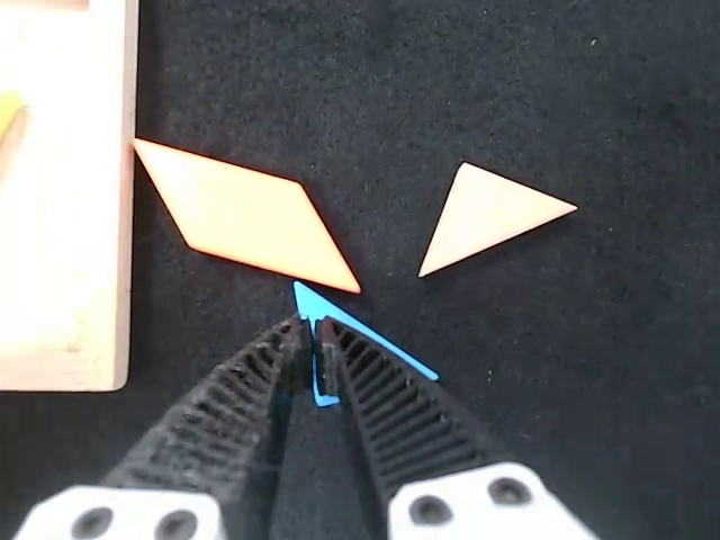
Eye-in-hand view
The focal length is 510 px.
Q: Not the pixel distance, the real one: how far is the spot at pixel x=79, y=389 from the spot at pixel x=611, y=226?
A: 15.9 cm.
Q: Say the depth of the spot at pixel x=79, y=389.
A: 14.1 cm.
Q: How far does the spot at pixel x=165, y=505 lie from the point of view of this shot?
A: 7.4 cm.
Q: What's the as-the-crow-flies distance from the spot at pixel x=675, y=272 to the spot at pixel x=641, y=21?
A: 7.8 cm.
